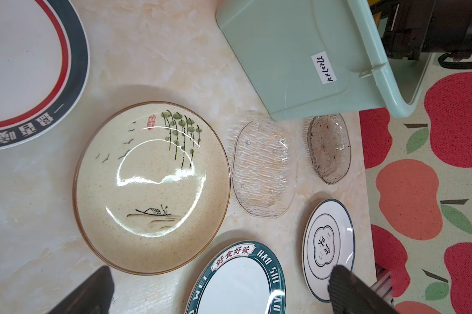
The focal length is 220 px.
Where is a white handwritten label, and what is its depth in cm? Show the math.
Location: (319, 58)
Edge pixels: (318, 53), (329, 82)
Size in pixels = sqrt((329 - 318)**2 + (82 - 53)**2) = 31 px
Actual size ~ 3.6 cm
Depth = focal length * actual size / size in pixels = 220 * 3.6 / 31 = 25.5 cm
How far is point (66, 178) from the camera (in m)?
0.231
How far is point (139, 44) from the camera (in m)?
0.281
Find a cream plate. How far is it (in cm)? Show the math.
Location: (152, 178)
Edge pixels: (73, 188), (229, 188)
Size in pixels = 229 - 73 = 156 px
Actual size ~ 17.5 cm
Depth = focal length * actual size / size in pixels = 220 * 17.5 / 156 = 24.7 cm
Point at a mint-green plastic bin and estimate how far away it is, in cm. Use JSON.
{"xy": [292, 12], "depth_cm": 25.8}
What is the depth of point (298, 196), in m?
0.428
